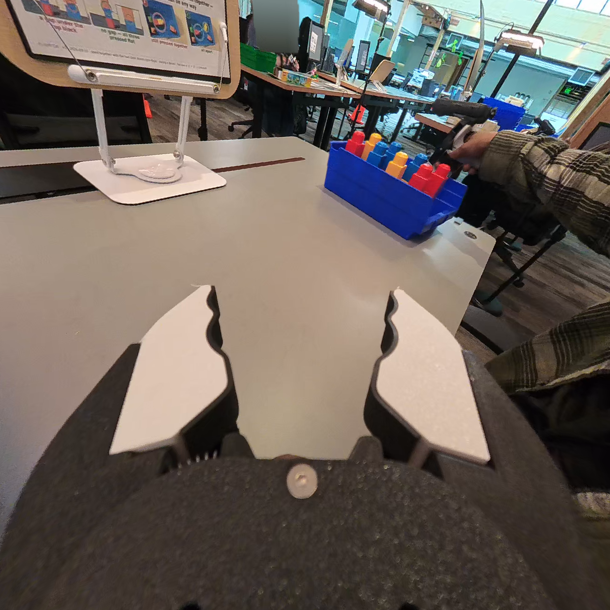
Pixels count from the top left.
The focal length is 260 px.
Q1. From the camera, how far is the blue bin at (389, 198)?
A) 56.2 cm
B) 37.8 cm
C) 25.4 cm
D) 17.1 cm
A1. A

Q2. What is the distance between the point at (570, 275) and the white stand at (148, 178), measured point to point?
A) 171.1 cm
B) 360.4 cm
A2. B

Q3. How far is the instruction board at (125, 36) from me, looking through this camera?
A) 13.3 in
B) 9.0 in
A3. A

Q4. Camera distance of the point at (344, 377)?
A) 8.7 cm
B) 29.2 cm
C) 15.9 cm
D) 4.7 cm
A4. B

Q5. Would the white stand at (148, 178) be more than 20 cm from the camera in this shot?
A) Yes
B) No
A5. A

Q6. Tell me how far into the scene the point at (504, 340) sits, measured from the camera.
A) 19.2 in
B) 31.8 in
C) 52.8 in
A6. A

